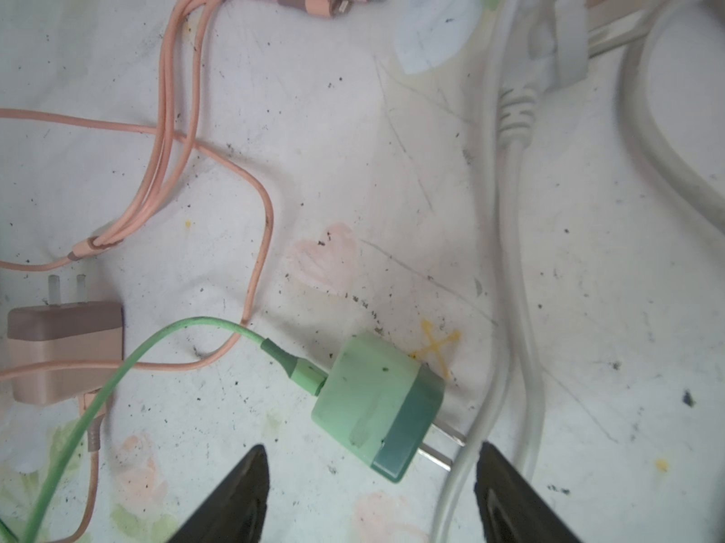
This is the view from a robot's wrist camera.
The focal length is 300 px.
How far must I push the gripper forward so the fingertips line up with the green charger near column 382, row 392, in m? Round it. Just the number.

0.03

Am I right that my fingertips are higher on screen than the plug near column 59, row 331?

no

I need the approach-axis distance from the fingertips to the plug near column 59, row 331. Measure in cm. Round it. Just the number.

7

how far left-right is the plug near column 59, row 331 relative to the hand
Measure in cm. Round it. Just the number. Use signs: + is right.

-15

